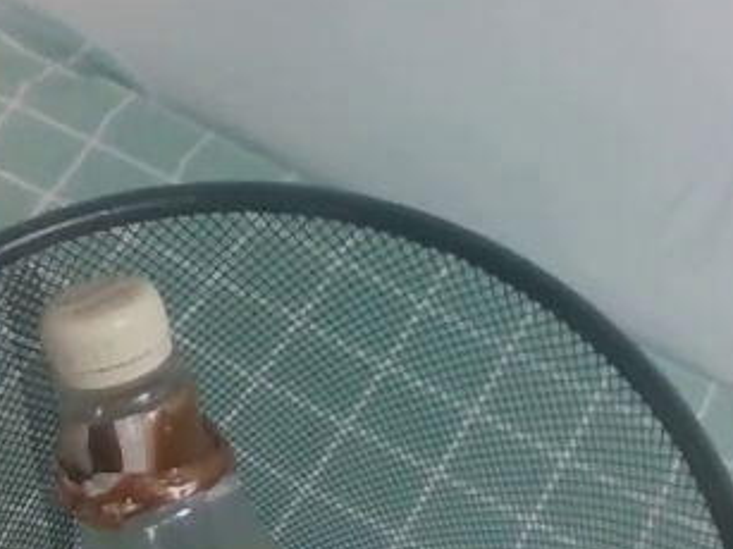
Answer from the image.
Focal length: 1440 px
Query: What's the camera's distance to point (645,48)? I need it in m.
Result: 0.522 metres.
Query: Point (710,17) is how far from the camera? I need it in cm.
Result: 50.0 centimetres.
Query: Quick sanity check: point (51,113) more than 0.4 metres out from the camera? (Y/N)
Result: Y.
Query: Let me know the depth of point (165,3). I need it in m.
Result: 0.634 metres.
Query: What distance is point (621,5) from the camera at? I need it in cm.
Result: 51.4 centimetres.
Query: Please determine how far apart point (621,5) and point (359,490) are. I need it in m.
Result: 0.221 metres.
